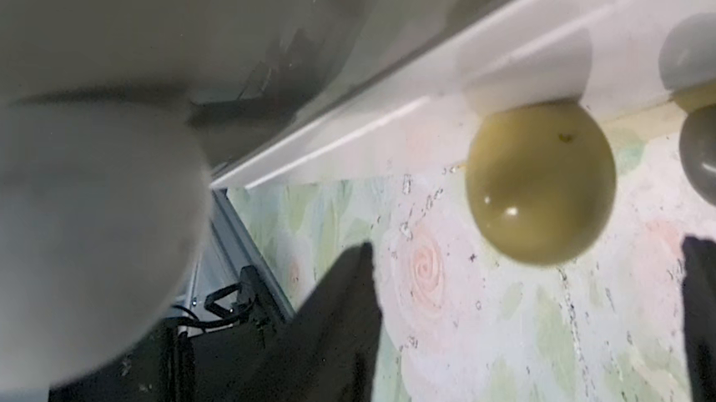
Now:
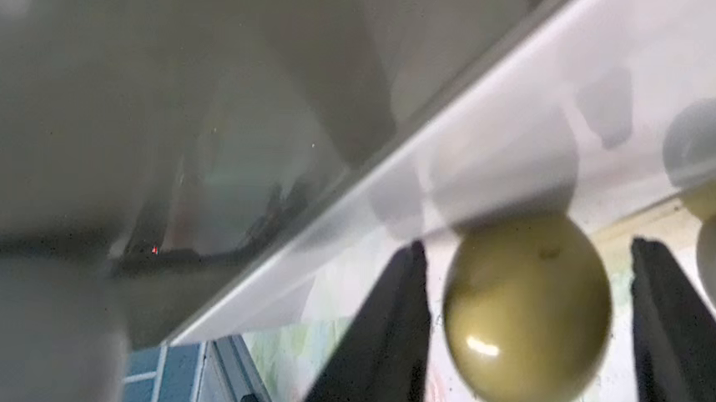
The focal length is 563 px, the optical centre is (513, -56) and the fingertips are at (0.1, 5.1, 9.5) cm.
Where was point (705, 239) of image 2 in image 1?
[688, 128]
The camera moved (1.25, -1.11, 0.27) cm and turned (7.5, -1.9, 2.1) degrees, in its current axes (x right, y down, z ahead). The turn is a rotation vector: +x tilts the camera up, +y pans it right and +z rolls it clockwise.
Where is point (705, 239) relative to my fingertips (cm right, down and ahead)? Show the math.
In image 1: (688, 128)
Lens distortion: small, but non-square pixels can throw off triangulation
Estimated depth ~ 12.9 cm
Right of the camera ~ 4.4 cm
Down from the camera ~ 6.3 cm
Offset = (right, down, depth) - fingertips = (4.4, 6.3, 12.9) - (0.1, 5.1, 9.5) = (4.3, 1.2, 3.4) cm
Is that point where the fingertips would close? no
